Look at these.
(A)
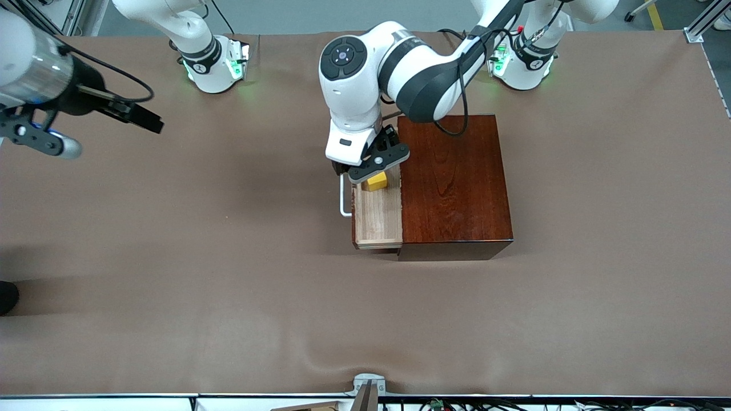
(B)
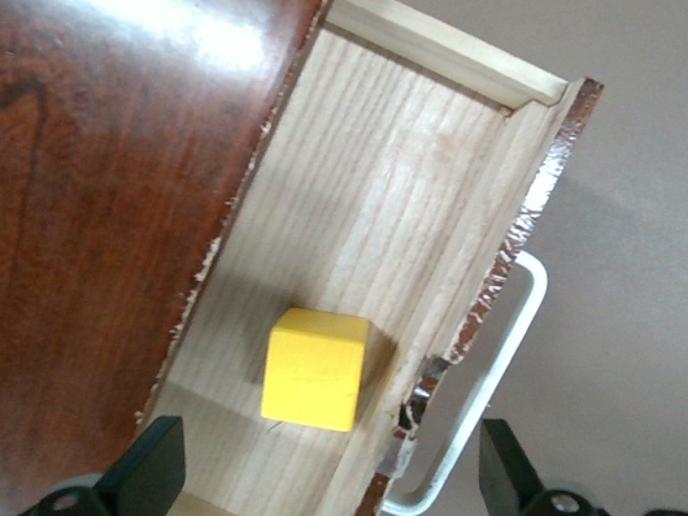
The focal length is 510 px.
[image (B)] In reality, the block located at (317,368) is 5 centimetres wide.
